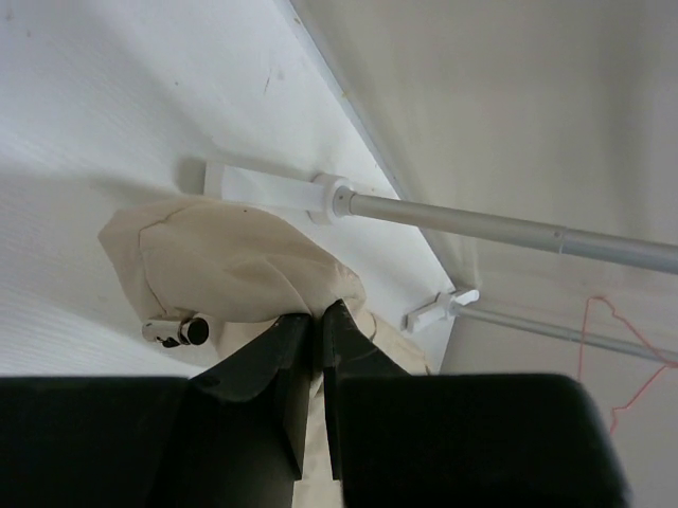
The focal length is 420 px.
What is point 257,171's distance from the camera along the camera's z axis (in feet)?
1.205

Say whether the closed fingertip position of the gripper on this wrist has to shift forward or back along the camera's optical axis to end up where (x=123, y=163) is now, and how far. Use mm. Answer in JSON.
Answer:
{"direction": "forward", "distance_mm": 134}

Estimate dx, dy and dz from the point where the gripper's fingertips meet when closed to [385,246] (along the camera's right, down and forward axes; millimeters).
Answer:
(70, -37, 472)

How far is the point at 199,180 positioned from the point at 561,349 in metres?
0.904

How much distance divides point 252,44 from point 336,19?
9.7 centimetres

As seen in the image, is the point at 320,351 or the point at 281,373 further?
the point at 320,351

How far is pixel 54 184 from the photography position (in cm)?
25.1

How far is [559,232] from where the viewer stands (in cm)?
34.3

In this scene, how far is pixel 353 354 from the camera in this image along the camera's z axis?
0.091 metres

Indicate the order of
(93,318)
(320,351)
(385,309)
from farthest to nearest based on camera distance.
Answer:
(385,309), (93,318), (320,351)

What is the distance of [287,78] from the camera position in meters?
0.403

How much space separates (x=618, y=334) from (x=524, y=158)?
2.063 feet

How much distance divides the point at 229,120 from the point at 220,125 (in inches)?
0.42

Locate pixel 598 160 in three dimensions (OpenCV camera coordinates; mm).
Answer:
(287, -112, 460)

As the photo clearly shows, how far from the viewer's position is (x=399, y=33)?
394 millimetres

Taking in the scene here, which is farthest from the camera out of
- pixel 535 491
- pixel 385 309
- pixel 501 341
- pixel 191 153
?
pixel 501 341

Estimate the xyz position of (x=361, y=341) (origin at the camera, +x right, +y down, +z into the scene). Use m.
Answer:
(0.005, 0.020, 0.100)

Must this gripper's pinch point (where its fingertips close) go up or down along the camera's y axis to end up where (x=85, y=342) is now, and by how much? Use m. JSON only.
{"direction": "down", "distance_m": 0.040}

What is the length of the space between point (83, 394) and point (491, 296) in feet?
3.564

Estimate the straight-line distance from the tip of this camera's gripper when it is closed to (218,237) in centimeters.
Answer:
4.9

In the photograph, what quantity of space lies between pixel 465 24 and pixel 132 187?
0.309m

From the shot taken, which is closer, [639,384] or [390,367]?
[390,367]

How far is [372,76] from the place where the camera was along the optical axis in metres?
0.463

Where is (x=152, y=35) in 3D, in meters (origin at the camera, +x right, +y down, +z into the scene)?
(-0.133, -0.157, 0.287)

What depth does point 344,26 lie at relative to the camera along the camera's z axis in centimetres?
41.0

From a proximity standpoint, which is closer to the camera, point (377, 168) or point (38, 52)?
point (38, 52)

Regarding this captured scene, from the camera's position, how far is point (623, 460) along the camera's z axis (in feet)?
2.645
